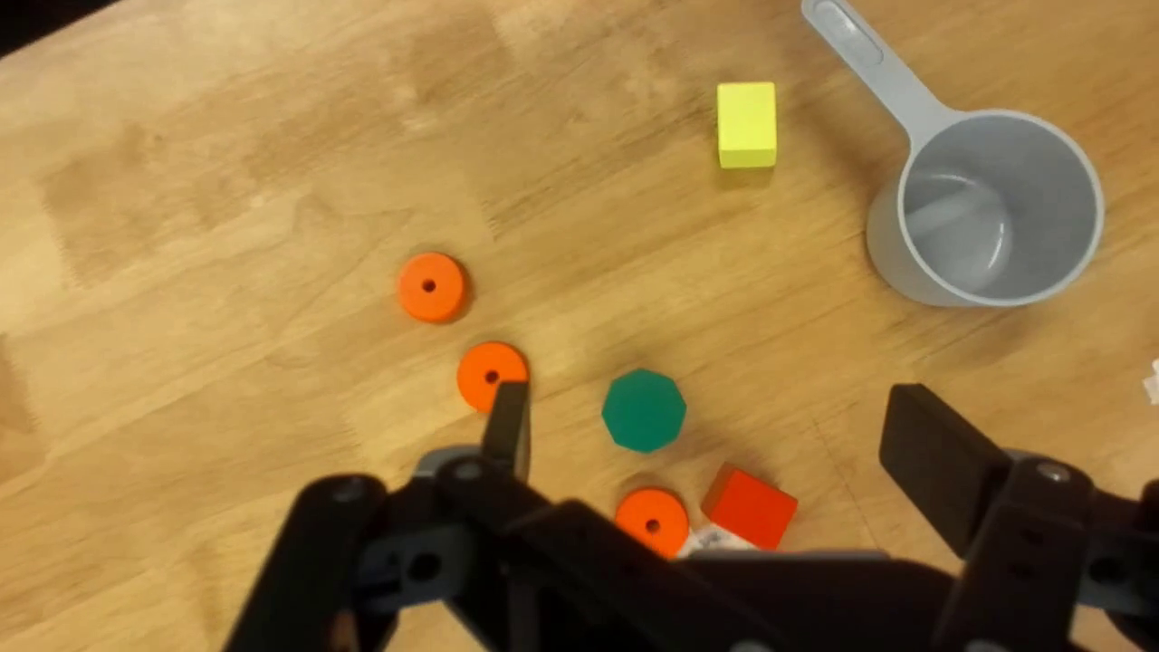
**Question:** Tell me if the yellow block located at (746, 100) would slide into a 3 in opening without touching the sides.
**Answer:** Yes.

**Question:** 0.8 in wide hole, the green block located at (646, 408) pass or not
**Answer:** No.

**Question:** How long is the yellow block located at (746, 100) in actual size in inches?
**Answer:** 1.6

